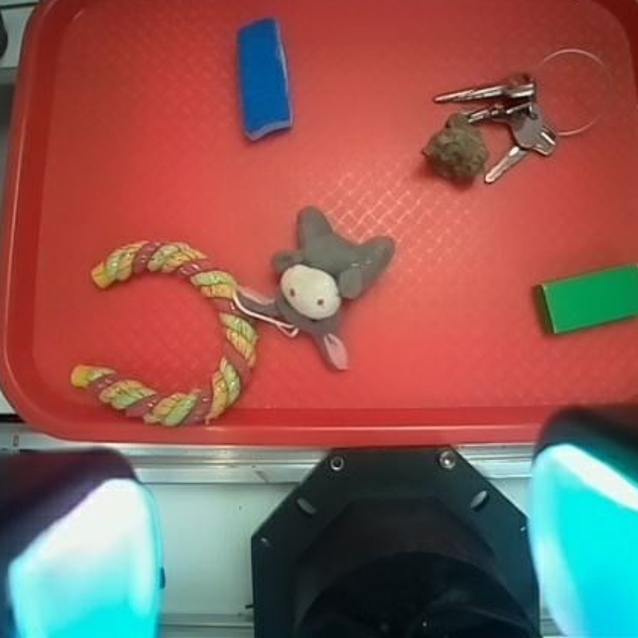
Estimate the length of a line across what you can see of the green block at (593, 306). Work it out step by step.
Actual size ≈ 3.0 cm
Endpoints: (586, 275), (597, 324)
Apparent size = √((597 − 586)² + (324 − 275)²) = 50 px
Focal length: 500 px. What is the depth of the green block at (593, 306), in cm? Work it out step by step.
Depth = focal length × actual size / apparent size = 500 × 3.0 / 50 = 30.0 cm
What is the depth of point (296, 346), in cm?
29.8
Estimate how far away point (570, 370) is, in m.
0.302
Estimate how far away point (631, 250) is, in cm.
31.3
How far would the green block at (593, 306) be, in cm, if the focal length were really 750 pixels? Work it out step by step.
Depth = focal length × actual size / apparent size = 750 × 3.0 / 50 = 45.0 cm
